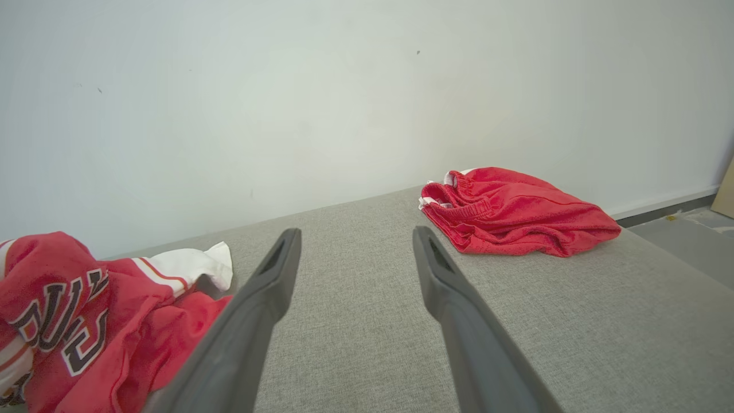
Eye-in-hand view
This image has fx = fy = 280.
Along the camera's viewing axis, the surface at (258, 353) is 2.7 in out.
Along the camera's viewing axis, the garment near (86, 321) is 8.4 in out.
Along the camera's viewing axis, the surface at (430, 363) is 7.6 in out.
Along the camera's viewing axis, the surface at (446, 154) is 23.8 in out.
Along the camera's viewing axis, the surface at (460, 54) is 20.8 in out.
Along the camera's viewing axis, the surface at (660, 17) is 21.2 in out.
